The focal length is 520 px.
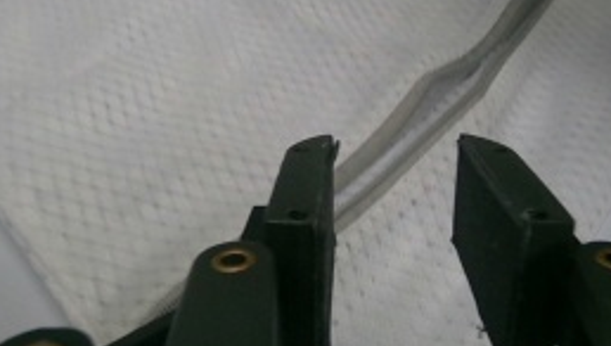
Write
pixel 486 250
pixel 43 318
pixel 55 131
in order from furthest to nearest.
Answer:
1. pixel 55 131
2. pixel 43 318
3. pixel 486 250

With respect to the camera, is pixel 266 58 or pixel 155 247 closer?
pixel 155 247

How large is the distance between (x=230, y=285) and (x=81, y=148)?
0.15 meters

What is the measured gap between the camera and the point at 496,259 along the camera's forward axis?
8.2cm

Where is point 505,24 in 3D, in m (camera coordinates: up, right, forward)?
(0.069, 0.093, 0.230)

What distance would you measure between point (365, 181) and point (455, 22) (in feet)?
0.33

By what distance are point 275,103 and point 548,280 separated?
0.14 m

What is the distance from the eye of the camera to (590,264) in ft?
0.22

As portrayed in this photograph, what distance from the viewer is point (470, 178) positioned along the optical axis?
94 mm

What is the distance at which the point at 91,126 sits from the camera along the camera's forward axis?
0.20m

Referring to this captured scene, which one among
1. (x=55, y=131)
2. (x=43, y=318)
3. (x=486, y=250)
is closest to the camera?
(x=486, y=250)

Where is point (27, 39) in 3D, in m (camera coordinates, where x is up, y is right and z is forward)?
(0.058, -0.120, 0.228)

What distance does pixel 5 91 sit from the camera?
0.21 meters

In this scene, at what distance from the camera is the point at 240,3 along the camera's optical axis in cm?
24.3

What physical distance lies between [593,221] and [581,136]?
0.128 feet

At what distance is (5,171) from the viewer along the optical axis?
7.33 inches

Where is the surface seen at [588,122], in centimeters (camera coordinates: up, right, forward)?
(2.0, 11.2, 19.5)

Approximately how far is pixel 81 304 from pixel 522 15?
216 mm

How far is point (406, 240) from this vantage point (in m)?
0.17

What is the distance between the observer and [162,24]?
0.23 m

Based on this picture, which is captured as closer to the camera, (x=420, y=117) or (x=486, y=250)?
(x=486, y=250)

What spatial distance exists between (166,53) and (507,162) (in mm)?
170

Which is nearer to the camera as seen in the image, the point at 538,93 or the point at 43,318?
the point at 43,318
